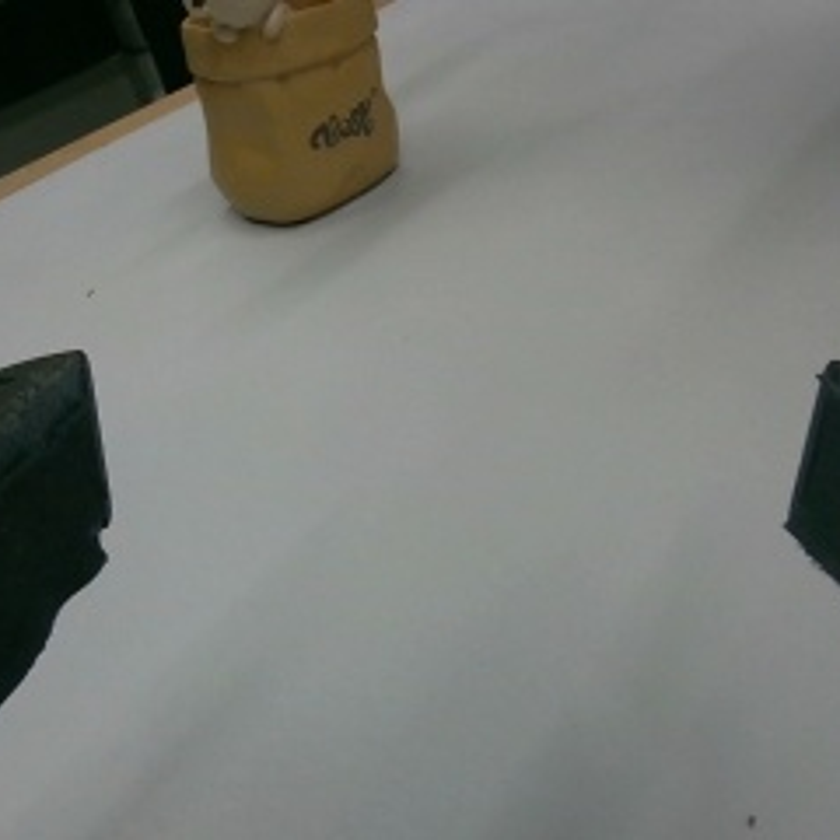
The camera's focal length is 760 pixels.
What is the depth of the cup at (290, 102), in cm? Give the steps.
True span ≈ 7.4 cm
Edges: (203, 119), (383, 86)
Span in the image = √((383 - 203)² + (119 - 86)²) = 183 px
Depth = focal length · true span / span in the image = 760 · 7.4 / 183 = 30.7 cm
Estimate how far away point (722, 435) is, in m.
0.19
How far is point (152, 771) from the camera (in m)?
0.15
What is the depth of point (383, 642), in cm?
16.6
